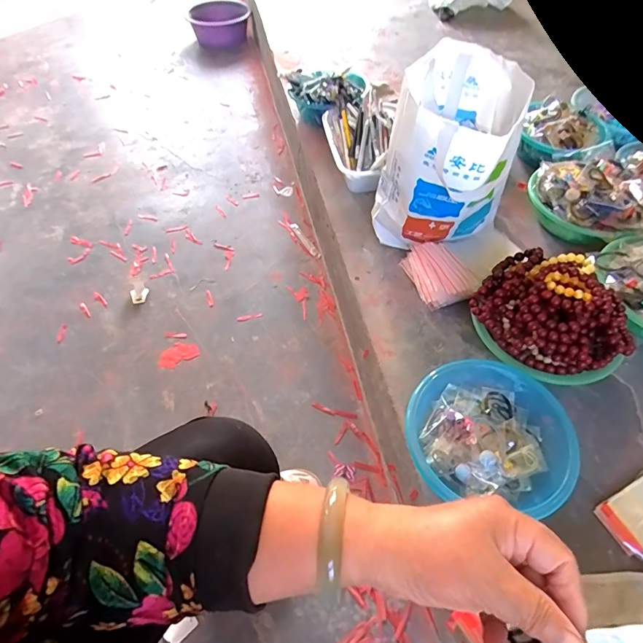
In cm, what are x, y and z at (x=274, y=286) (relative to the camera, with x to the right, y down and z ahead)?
(-12.0, -8.8, 105.9)

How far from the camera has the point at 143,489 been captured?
0.873 feet

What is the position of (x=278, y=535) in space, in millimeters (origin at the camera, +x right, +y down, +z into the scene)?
(-25, 128, 248)

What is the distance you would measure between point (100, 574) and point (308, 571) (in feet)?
0.401

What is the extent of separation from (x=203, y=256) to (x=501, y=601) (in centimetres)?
104.4

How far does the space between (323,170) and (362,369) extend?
0.504m

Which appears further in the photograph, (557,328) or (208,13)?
(208,13)

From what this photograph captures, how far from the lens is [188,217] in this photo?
1.208 m

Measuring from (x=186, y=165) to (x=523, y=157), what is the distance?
1002 millimetres

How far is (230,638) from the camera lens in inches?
25.86

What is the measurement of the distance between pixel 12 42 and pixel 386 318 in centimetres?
214.9

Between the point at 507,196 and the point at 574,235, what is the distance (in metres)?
0.190

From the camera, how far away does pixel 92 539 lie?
0.812ft

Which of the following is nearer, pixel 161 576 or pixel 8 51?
pixel 161 576

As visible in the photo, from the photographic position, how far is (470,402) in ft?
2.095

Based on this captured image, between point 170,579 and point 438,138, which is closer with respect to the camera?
point 170,579

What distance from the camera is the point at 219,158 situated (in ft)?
4.482

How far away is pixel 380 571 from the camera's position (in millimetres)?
236

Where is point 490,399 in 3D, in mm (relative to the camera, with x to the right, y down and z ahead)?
(257, 118, 634)

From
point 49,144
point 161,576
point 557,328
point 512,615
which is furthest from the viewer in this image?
point 49,144

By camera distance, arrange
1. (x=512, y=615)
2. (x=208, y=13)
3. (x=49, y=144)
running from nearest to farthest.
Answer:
(x=512, y=615)
(x=49, y=144)
(x=208, y=13)

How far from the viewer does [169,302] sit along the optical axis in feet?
3.409

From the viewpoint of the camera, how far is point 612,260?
29.63 inches
